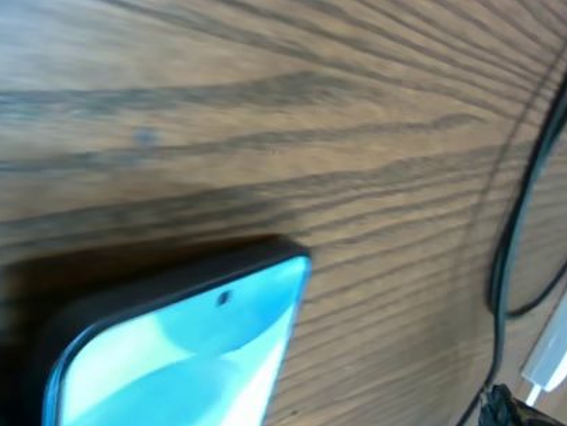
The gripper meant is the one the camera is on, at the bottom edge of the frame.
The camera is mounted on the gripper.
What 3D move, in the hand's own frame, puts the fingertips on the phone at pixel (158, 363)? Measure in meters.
0.021 meters left, 0.013 meters up, 0.001 meters forward
